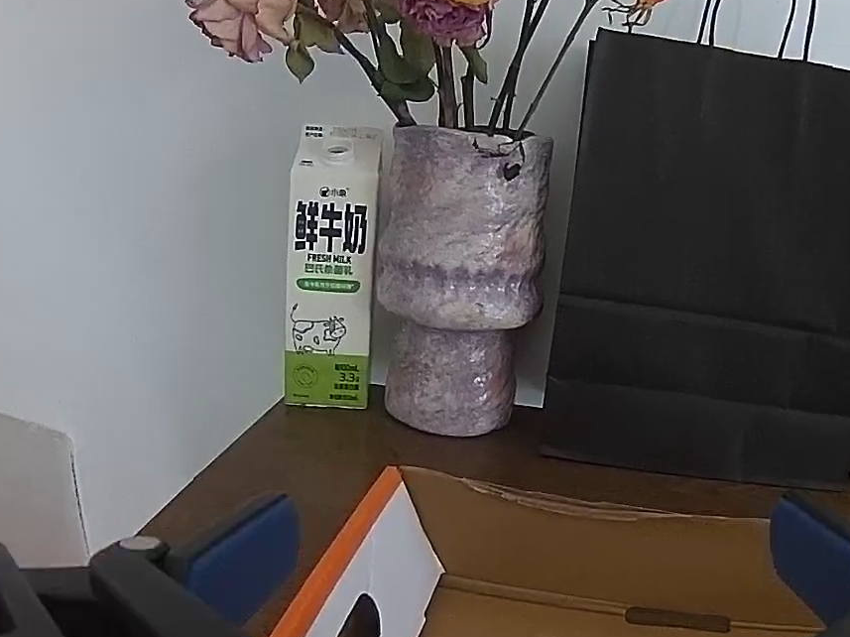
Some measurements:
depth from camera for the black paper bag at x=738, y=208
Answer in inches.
20.8 in
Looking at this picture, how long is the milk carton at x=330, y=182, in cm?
23.1 cm
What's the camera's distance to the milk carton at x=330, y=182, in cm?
56.4 cm
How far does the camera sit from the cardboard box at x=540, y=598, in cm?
38.6 cm
